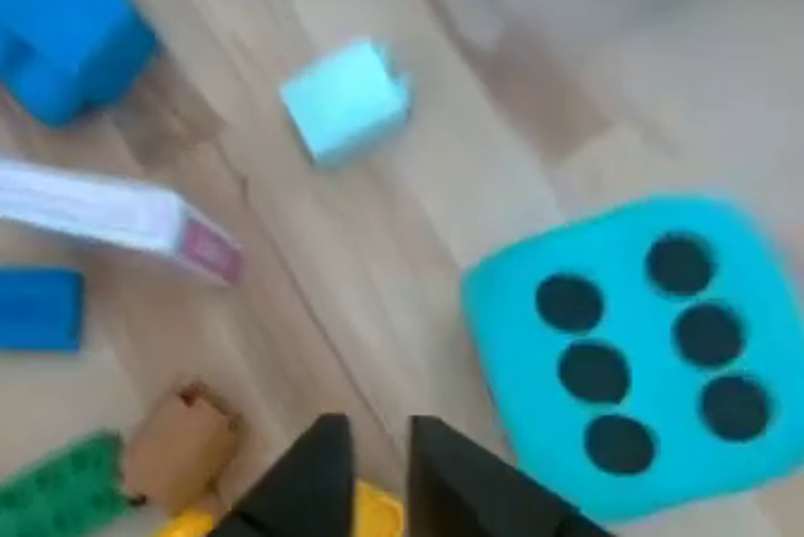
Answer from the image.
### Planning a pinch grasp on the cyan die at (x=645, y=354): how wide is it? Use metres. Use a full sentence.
The cyan die at (x=645, y=354) is approximately 0.078 metres in width.

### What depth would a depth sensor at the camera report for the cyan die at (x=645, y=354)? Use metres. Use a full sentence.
The cyan die at (x=645, y=354) is at a depth of 0.197 metres.

